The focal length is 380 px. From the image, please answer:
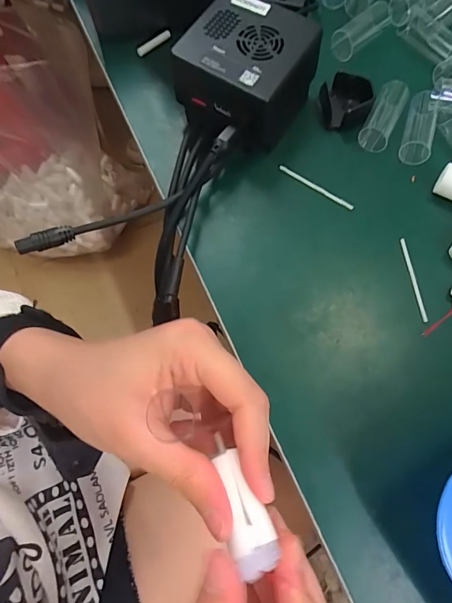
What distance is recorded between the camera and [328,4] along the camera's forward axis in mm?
341

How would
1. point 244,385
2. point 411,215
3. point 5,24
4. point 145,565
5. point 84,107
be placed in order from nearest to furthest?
1. point 244,385
2. point 411,215
3. point 145,565
4. point 5,24
5. point 84,107

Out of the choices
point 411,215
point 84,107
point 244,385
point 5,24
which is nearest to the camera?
point 244,385

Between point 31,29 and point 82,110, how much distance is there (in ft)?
0.673

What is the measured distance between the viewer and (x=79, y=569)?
32.0cm

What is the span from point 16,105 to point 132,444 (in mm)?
876

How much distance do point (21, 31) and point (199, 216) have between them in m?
0.722

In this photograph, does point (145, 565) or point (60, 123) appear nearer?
point (145, 565)

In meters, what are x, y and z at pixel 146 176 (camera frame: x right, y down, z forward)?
(-0.199, -0.322, 1.103)

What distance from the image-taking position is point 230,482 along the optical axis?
155 millimetres

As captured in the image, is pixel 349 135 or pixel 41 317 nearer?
pixel 41 317

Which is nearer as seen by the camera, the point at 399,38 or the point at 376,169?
the point at 376,169

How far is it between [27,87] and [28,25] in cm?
15.6

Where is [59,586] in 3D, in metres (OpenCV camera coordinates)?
(-0.124, 0.224, 0.288)

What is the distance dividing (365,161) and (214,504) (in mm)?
253

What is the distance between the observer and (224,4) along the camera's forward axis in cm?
27.4

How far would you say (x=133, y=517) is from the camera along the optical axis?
13.63 inches

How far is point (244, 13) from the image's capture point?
272 millimetres

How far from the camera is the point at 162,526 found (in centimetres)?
33.7

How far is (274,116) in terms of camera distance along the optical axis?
0.262 metres

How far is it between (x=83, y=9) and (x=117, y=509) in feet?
1.376

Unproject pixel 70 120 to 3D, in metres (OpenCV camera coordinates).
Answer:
(-0.348, -0.407, 0.980)

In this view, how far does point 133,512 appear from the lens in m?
0.350
